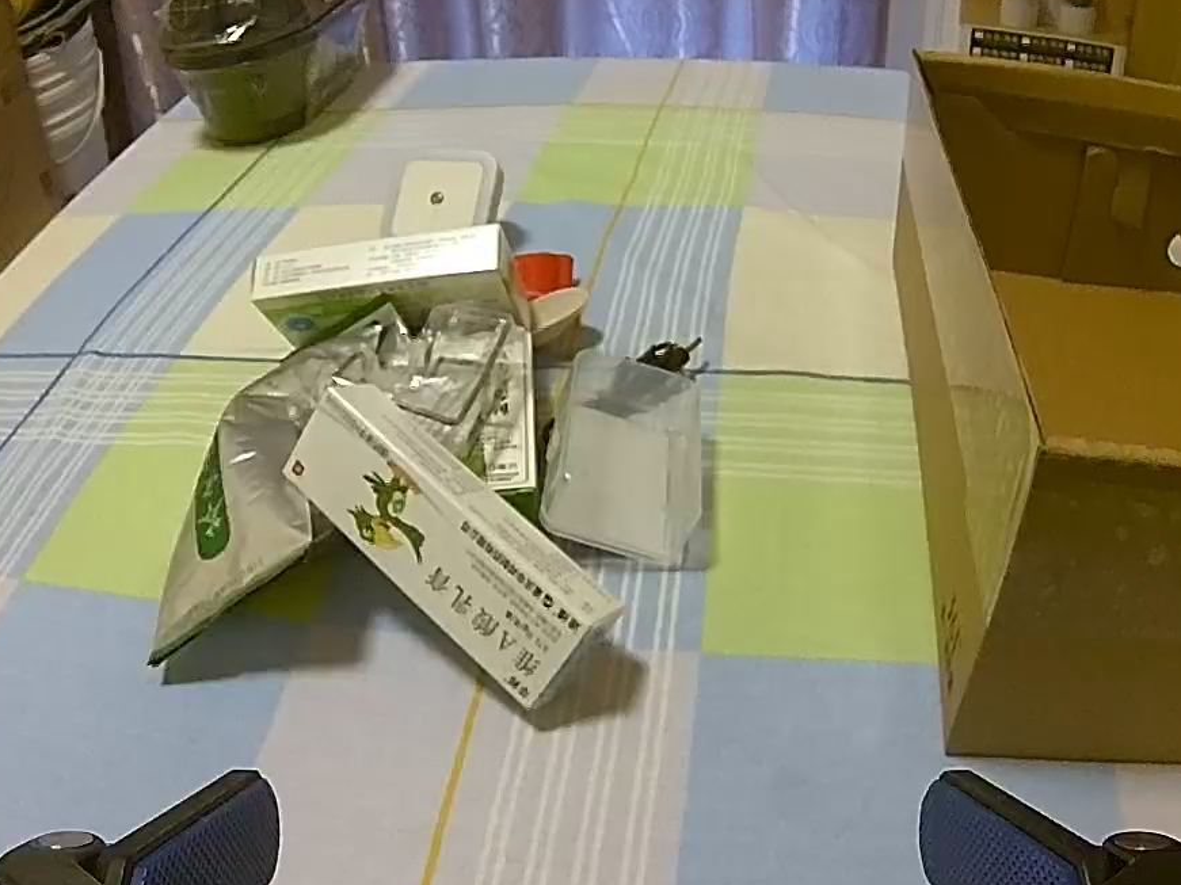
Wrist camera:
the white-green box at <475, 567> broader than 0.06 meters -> No.
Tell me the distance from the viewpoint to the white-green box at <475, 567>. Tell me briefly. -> 0.327 meters.
